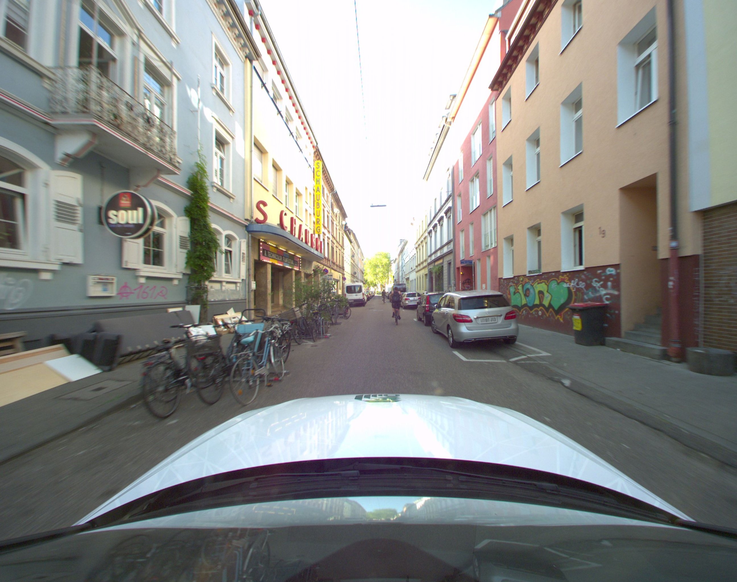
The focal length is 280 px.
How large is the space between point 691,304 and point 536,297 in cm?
497

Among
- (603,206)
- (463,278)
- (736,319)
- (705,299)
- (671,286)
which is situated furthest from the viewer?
(463,278)

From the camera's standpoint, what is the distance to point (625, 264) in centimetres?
661

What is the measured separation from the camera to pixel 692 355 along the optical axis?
15.4 feet

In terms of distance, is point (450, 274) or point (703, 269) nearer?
point (703, 269)

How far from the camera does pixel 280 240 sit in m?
14.6

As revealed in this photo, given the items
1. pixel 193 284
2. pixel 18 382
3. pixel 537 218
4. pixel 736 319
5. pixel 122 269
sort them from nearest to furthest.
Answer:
pixel 18 382
pixel 736 319
pixel 122 269
pixel 193 284
pixel 537 218

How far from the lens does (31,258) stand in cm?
487

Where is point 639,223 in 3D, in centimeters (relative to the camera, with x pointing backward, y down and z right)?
(-661, -155, 637)

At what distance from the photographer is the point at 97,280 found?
5.81 m

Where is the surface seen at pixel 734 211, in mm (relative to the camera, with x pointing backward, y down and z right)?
(-4540, -1268, 5938)

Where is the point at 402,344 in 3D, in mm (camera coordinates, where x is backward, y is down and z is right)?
(-7821, 1542, 808)

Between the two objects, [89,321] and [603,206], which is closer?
[89,321]

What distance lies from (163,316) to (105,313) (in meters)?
1.06

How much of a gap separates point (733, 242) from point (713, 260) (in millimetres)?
386

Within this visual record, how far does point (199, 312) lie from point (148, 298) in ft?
4.68

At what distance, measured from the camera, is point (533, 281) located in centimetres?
1029

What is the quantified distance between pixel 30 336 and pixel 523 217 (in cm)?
1381

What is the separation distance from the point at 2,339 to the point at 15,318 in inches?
14.3

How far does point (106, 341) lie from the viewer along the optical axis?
5.22 metres

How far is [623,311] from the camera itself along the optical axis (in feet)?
21.6

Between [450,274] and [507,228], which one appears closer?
[507,228]

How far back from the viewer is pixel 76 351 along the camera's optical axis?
204 inches
